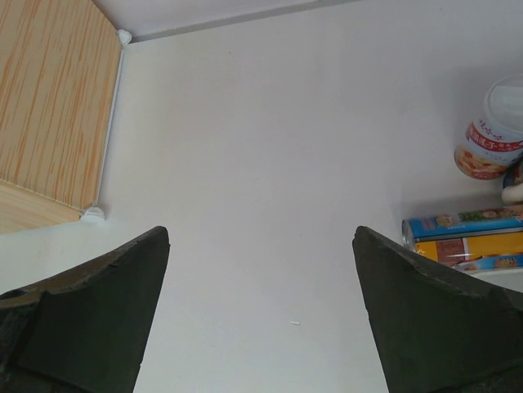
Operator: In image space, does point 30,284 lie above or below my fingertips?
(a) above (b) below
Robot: b
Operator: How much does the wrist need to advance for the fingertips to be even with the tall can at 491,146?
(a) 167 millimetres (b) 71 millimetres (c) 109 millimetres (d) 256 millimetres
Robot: a
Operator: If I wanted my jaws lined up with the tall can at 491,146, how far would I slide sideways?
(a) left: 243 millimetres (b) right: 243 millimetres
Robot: b
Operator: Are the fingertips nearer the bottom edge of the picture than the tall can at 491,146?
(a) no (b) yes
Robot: b
